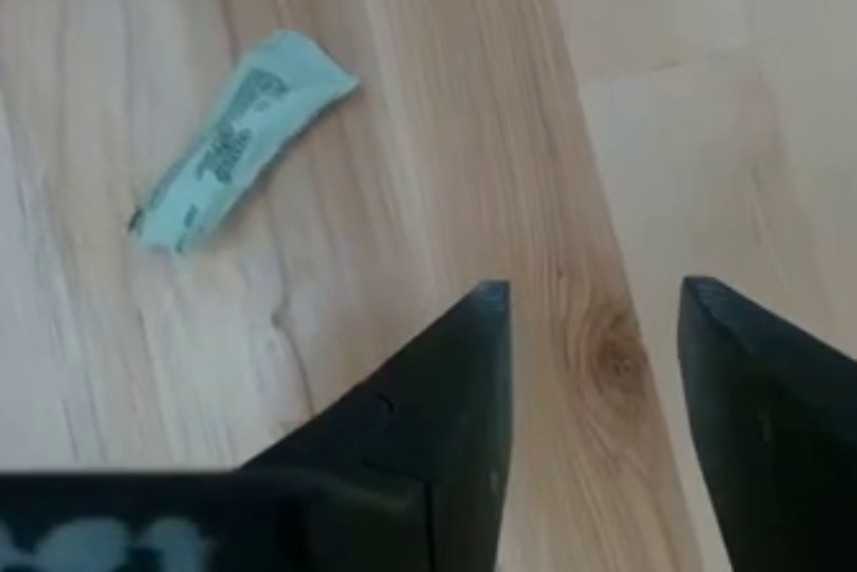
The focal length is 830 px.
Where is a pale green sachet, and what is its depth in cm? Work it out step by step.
Location: (286, 85)
Edges: (136, 236), (321, 51)
Size in the image = √((321 - 136)² + (236 - 51)²) = 262 px
Actual size ≈ 5.8 cm
Depth = focal length · actual size / size in the image = 830 · 5.8 / 262 = 18.4 cm
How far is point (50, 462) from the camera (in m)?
0.182
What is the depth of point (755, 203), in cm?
19.4
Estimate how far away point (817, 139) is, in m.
0.196
